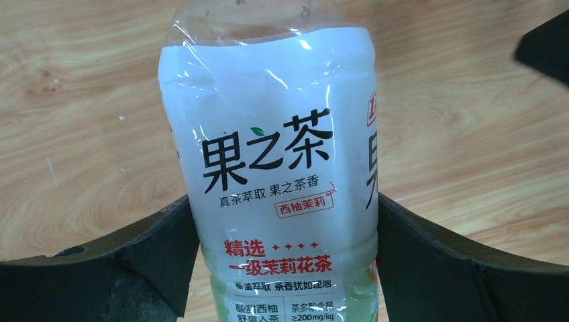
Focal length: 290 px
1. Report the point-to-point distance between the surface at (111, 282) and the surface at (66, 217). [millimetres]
About 212 millimetres, straight-line.
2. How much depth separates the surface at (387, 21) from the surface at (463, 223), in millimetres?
Around 37 millimetres, I think.
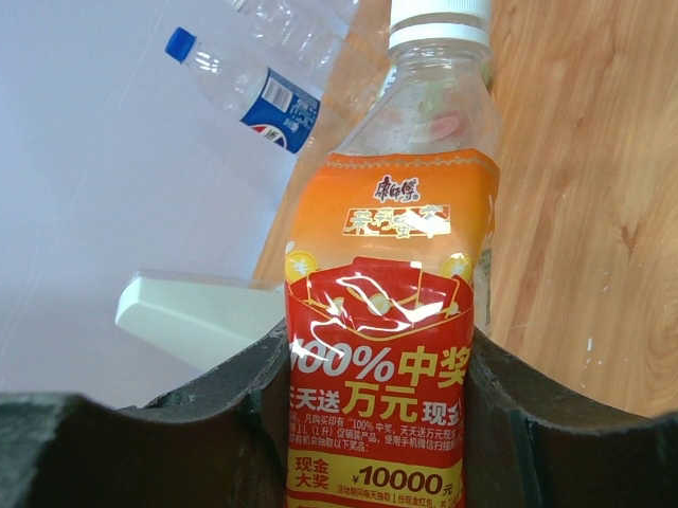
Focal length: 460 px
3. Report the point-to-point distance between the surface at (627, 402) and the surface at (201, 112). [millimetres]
About 606 millimetres, straight-line.
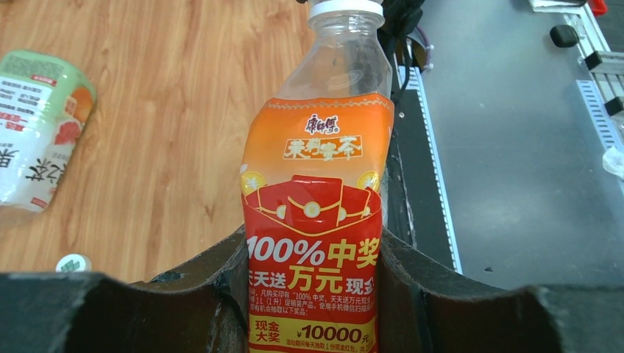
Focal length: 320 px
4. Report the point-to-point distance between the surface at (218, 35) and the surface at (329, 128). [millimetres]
About 491 millimetres, straight-line.
